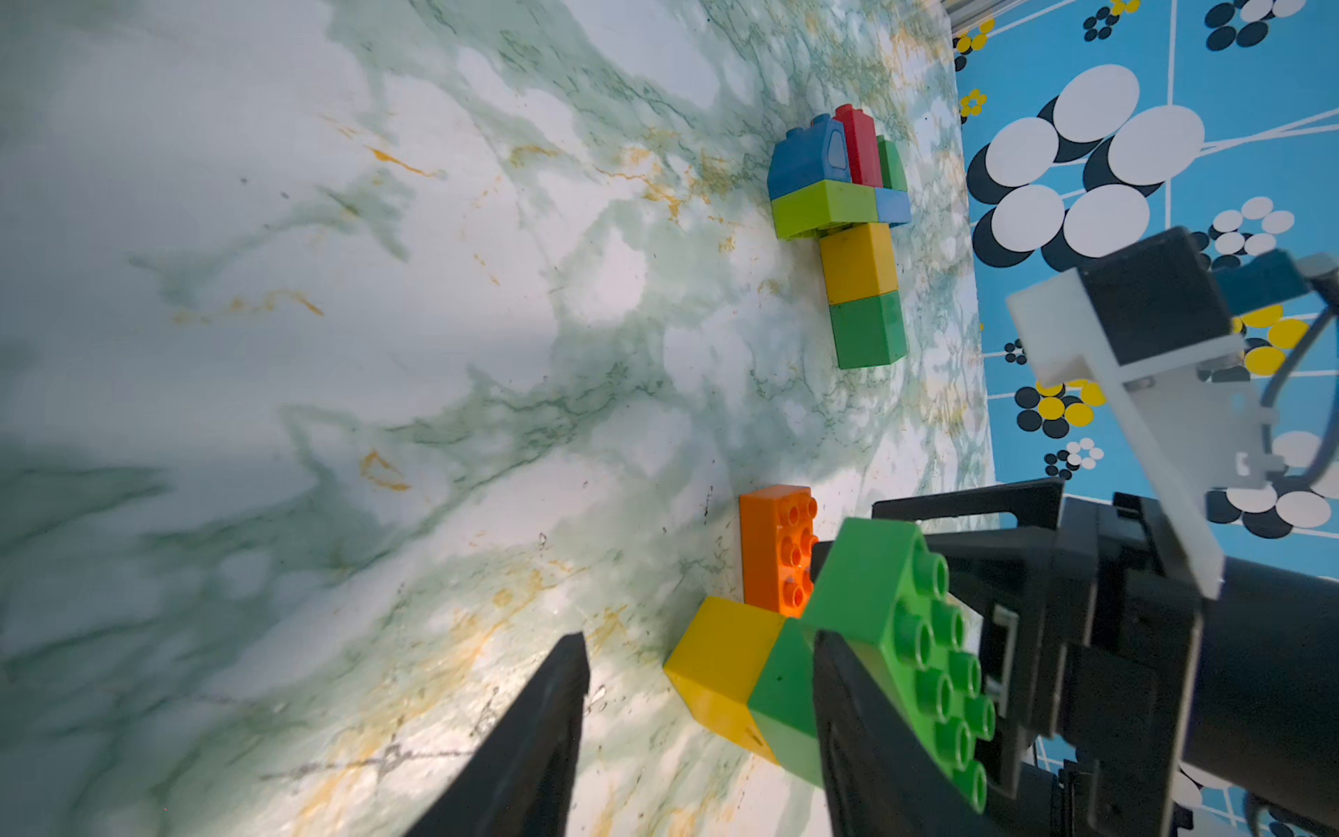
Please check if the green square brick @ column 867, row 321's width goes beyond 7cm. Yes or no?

No.

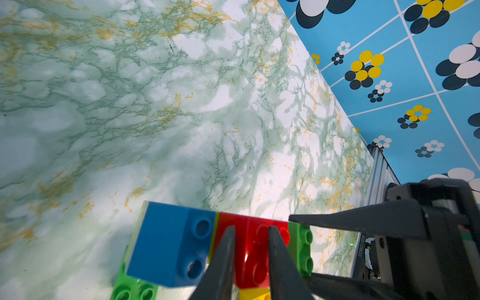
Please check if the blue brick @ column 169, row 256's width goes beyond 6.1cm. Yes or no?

No.

